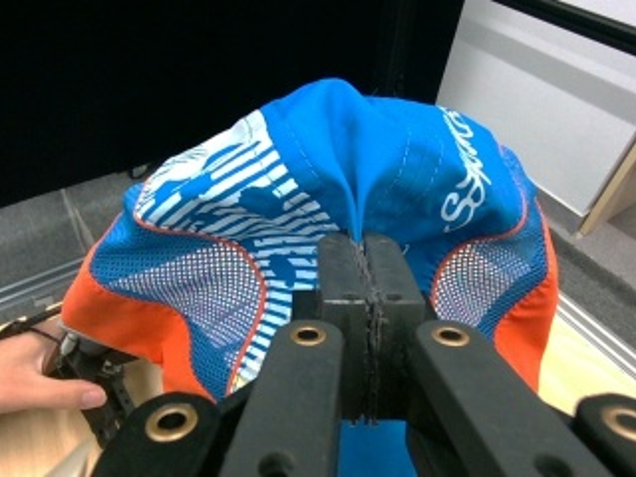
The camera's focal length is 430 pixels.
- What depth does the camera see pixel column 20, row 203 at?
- Its depth is about 153.0 centimeters.
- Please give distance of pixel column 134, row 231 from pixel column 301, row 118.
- 6.0 centimeters
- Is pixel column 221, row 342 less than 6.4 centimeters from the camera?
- no
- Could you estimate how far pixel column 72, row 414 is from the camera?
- About 42.5 centimeters.
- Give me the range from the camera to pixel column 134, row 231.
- 12.8 centimeters or so.
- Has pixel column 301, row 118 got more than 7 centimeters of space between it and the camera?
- yes
